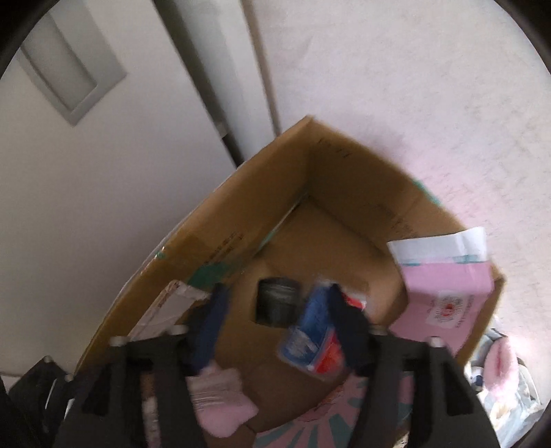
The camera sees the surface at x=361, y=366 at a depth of 0.06 m.
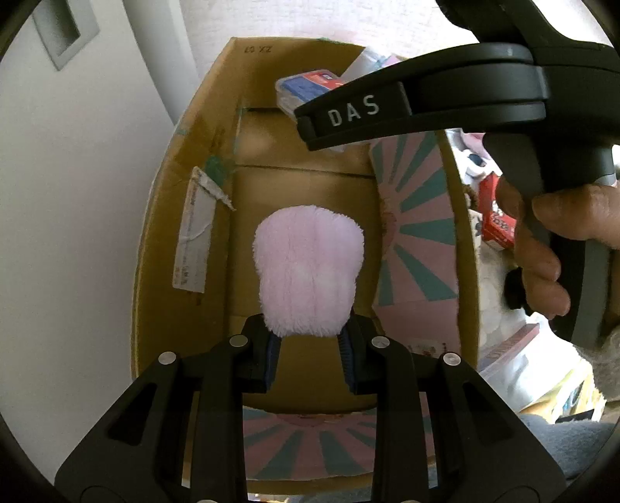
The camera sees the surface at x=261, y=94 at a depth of 0.21 m.
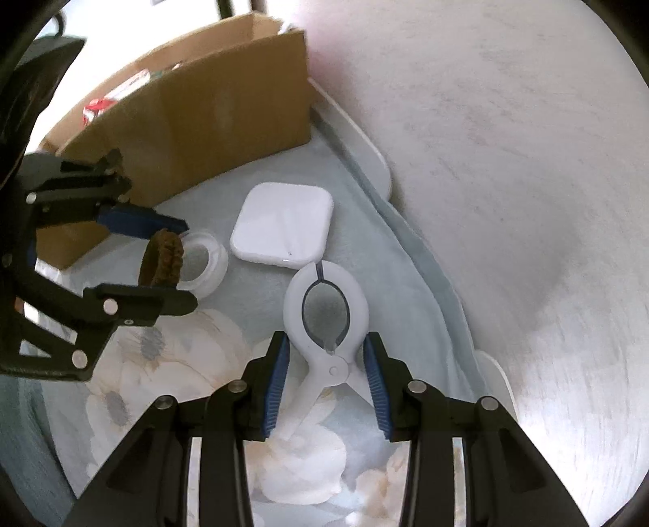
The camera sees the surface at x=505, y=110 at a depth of 0.10 m.
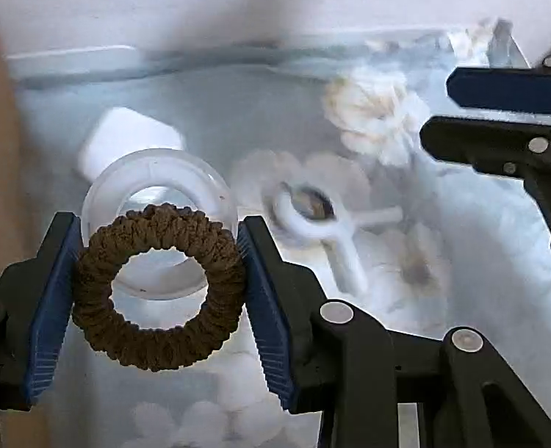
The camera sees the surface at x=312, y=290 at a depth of 0.10 m.
